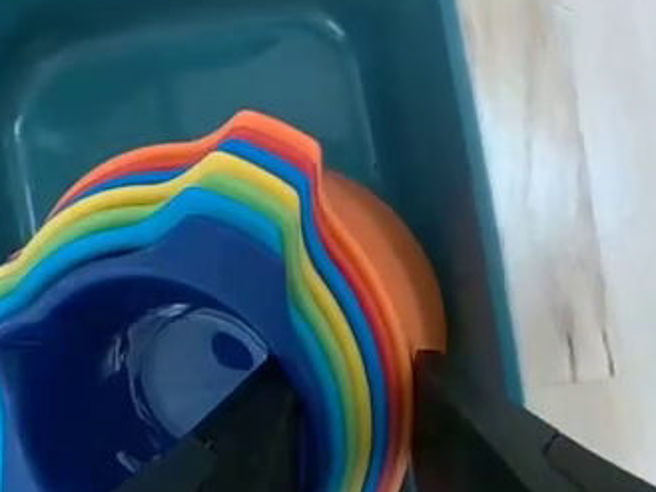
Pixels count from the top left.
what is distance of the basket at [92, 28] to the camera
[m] It's 0.180 meters away.
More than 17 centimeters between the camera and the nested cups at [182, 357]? no
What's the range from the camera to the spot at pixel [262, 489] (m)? I'd say 0.065 meters.
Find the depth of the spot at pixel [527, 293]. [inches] I'd estimate 7.4 inches.
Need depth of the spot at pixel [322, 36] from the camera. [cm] Maybe 18.3 centimeters.
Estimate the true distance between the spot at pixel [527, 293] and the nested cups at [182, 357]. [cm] approx 11.1 centimeters
